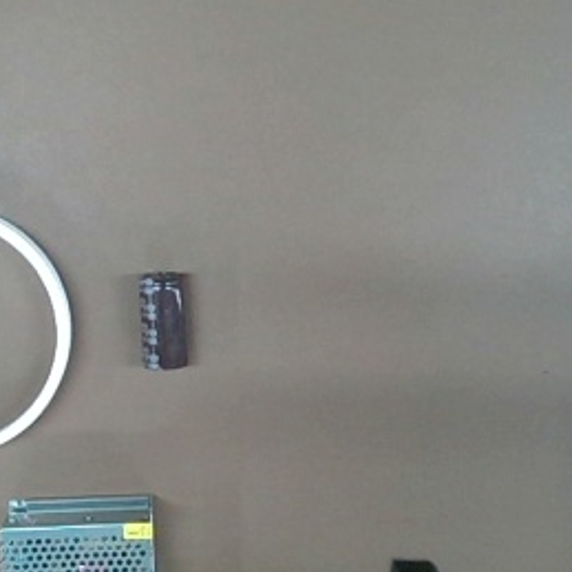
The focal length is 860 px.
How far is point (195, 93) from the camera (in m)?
0.564
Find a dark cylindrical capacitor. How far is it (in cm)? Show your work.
Location: (168, 316)
Opposite edges: (161, 272), (167, 369)
Size in the image = √((167 − 161)² + (369 − 272)²) = 97 px
Actual size ≈ 6.2 cm
Distance from the camera = focal length × actual size ÷ size in the image = 860 × 6.2 ÷ 97 = 55.0 cm
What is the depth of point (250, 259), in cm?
57.3
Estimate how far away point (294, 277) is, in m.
0.575
